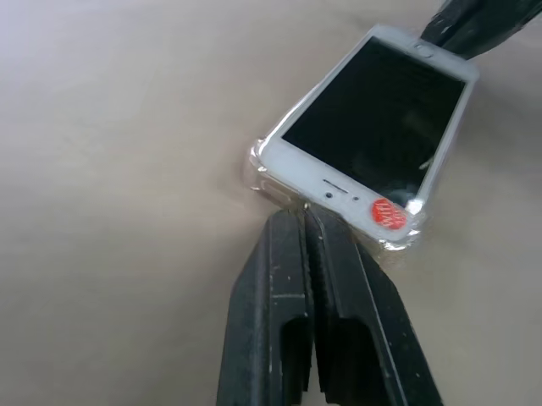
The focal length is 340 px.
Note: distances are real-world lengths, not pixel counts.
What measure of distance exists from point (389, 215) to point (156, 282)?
7.4 cm

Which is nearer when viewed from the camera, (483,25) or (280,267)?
(280,267)

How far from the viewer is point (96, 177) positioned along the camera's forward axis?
10.8 cm

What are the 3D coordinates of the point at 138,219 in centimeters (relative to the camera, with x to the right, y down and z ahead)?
(-4.0, 0.5, 10.2)

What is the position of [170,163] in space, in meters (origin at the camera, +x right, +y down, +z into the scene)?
(-0.035, -0.014, 0.117)

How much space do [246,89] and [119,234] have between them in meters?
0.09

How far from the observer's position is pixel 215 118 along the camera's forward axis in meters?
0.13

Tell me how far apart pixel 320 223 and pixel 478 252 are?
70 millimetres

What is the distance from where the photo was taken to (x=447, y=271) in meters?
0.11

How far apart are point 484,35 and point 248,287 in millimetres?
167

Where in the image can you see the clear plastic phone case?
[399,244]

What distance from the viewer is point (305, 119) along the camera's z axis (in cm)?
12.6

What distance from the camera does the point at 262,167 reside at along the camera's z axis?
4.34 inches

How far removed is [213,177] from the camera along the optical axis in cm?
11.8

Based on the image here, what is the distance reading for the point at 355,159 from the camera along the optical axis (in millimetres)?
119

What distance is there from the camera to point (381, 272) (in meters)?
0.07

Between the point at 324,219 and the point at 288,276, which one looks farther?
the point at 324,219
